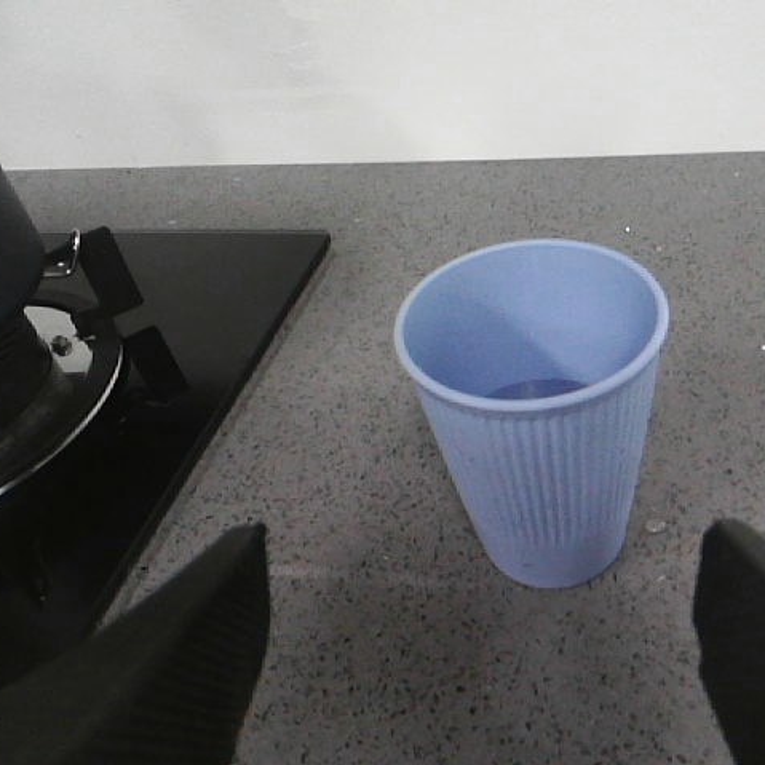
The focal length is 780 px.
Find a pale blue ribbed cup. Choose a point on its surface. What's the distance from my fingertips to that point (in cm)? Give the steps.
Where the fingertips would meet: at (497, 578), depth ≈ 11.7 cm
Pale blue ribbed cup: at (527, 342), depth ≈ 28.3 cm
Forward = object depth − fingertip depth = 28.3 − 11.7 = 16.6 cm
Right of the fingertips ≈ 1.2 cm
Down from the fingertips ≈ -4.1 cm
Total distance = √(forward² + right² + down²) = √(16.6² + 1.2² + (-4.1)²) = 17.1 cm
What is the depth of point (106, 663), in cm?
7.7
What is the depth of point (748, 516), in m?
0.300
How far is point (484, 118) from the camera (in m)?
0.528
